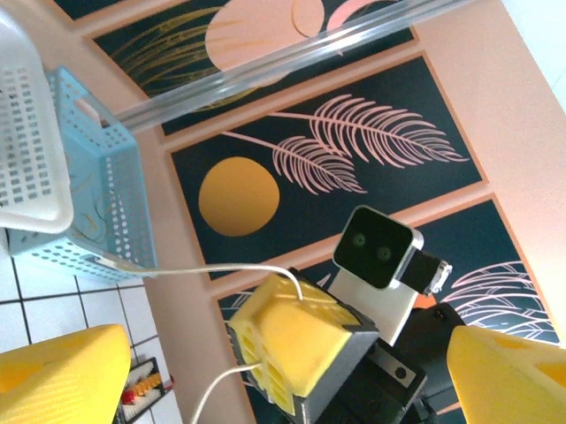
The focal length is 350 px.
**Would a 47 centimetres advance of the TCP along its approach vector fall short of the white basket at (36,203)?**
nope

**How much lateral travel brings the tool tip in line with the white basket at (36,203)? (in cm) Use a full sentence.**
The side-to-side move that centers the gripper on the white basket at (36,203) is 26.0 centimetres to the left.

